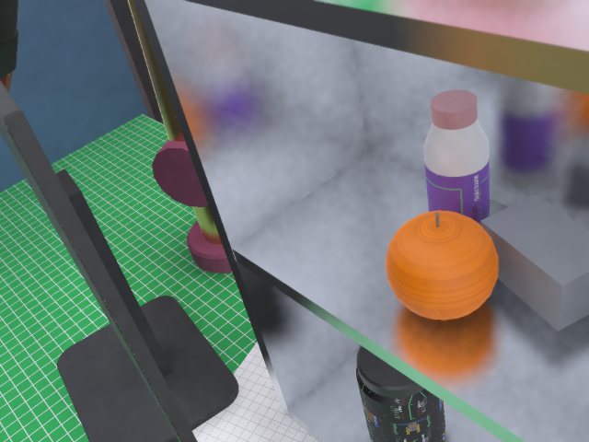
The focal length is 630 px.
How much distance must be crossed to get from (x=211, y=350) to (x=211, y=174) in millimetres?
341

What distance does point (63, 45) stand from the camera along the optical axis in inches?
45.99

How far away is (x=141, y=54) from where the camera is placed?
5.341 feet

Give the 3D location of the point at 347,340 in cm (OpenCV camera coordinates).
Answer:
(5.8, 13.2, 69.1)

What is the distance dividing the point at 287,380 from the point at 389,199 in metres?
0.232

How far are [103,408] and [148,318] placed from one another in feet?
0.451

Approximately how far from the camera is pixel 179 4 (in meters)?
0.410

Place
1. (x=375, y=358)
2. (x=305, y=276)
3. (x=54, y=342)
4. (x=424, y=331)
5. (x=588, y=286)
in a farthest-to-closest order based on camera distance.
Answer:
(x=54, y=342)
(x=375, y=358)
(x=305, y=276)
(x=424, y=331)
(x=588, y=286)

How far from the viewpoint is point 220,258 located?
0.856 metres

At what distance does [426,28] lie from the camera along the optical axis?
0.234 m

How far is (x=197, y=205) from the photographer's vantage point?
0.815 meters

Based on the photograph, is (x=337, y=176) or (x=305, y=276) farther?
(x=337, y=176)

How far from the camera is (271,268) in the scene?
494 mm

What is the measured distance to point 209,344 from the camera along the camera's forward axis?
766 millimetres

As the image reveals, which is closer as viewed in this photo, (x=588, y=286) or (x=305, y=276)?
(x=588, y=286)

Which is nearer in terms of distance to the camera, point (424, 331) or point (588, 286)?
point (588, 286)

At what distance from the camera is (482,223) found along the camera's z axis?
16.76 inches

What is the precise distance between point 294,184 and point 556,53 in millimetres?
355

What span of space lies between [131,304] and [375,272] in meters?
0.312

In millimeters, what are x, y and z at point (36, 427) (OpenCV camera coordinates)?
(-303, 242, 733)

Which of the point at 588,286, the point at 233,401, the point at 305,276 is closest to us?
the point at 588,286

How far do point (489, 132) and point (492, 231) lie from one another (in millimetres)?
90

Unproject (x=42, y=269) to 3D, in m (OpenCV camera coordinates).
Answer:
(-0.391, 0.075, 0.971)
